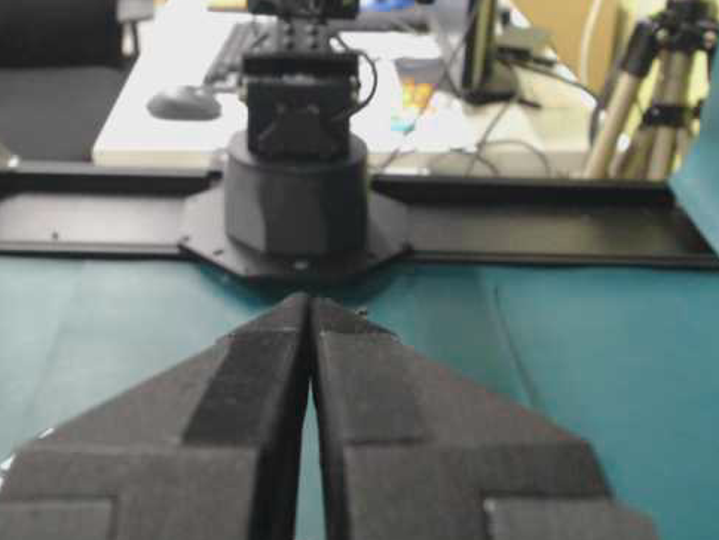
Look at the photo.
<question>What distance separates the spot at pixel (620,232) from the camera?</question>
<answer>Approximately 88.8 cm</answer>
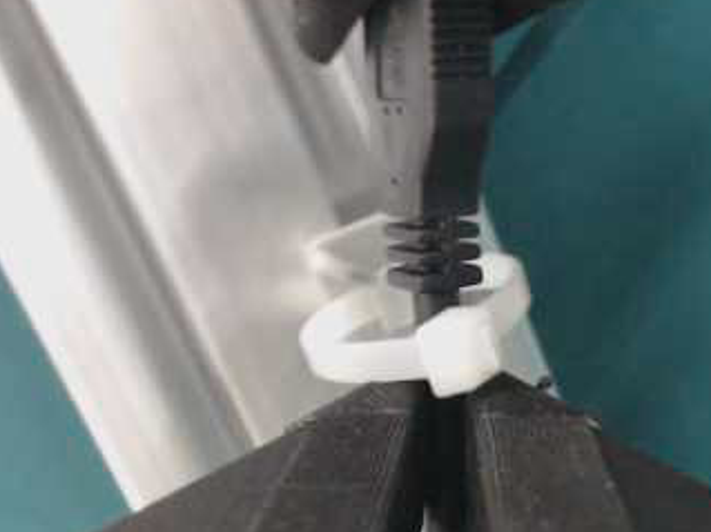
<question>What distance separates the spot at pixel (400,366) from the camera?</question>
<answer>Approximately 15.2 cm</answer>
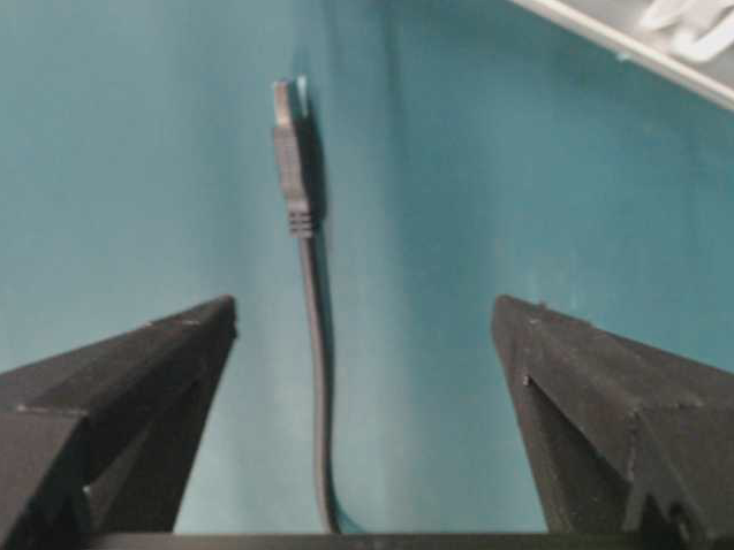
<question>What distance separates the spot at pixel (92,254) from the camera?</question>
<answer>Approximately 24.9 cm</answer>
